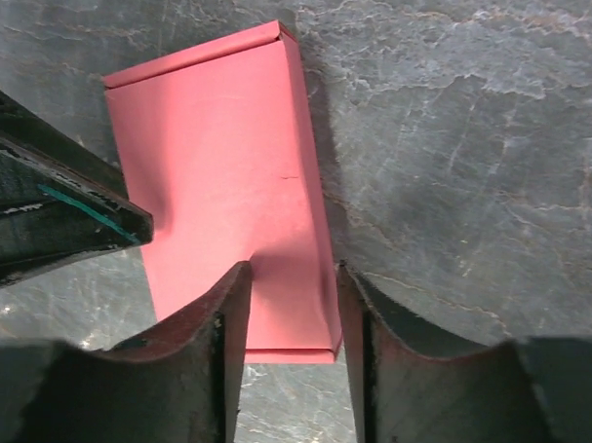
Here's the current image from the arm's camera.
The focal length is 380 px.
Prompt: The spot at pixel (4, 8) — depth?
[a] 8 in
[b] 4 in
Response: [a]

Prompt: How much further from the camera does the spot at pixel (373, 168) appear to be than the spot at pixel (97, 387)?
[a] 5 in
[b] 3 in
Response: [a]

Prompt: What depth would a depth sensor at the camera report for the spot at pixel (87, 102)?
[a] 17 in
[b] 5 in
[c] 8 in
[d] 11 in
Response: [c]

Prompt: Which sits closer to the camera, the spot at pixel (279, 361) or the spot at pixel (521, 114), in this frame?
[a] the spot at pixel (521, 114)
[b] the spot at pixel (279, 361)
Response: [a]

Prompt: Based on this photo, what's the distance between the spot at pixel (279, 361) and the spot at pixel (521, 114)?
[a] 8 in
[b] 5 in
Response: [b]

Prompt: Could you estimate how far the spot at pixel (183, 176) is from the camera?
[a] 2 in
[b] 6 in
[c] 3 in
Response: [b]

